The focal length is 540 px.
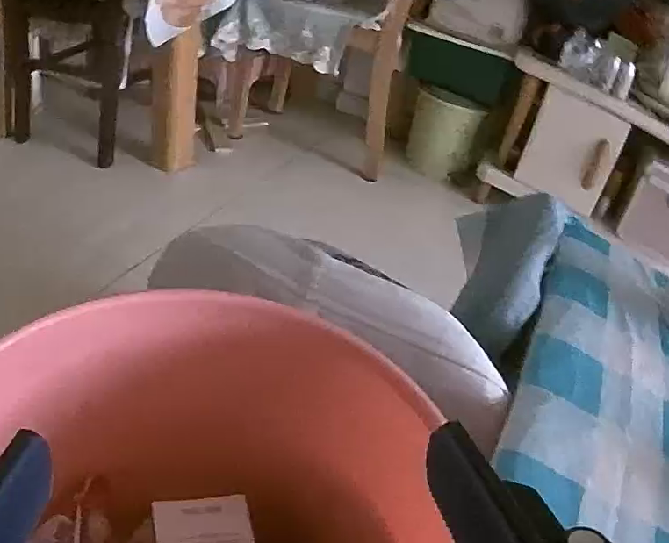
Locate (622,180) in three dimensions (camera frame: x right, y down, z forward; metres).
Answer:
(0.784, -0.245, 1.292)

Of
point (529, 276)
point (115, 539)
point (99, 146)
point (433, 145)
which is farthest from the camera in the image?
point (433, 145)

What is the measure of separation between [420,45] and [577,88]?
1.478 ft

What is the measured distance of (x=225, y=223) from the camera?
117.0 centimetres

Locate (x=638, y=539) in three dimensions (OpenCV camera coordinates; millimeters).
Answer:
(170, 137, 229)

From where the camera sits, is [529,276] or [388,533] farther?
[529,276]

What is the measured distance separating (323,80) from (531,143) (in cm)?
81.2

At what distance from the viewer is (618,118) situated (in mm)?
1189

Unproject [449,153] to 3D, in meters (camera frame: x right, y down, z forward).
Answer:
(0.335, -0.331, 1.487)

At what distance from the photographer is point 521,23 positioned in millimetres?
1300

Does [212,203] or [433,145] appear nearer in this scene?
[212,203]

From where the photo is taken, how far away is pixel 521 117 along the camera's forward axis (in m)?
1.33

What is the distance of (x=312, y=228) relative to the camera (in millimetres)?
1218

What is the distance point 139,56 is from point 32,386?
1.21 meters

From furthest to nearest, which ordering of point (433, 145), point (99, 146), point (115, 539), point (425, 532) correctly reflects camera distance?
point (433, 145)
point (99, 146)
point (115, 539)
point (425, 532)

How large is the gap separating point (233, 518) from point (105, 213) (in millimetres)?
1006

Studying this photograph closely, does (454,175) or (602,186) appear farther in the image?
(454,175)

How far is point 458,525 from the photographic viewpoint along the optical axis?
3.77 inches

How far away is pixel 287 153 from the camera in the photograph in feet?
4.90

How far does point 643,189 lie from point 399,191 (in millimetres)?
665

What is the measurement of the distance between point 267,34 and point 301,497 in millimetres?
1239

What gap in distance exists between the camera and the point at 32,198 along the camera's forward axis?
1.11m

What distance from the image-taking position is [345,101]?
5.890 feet
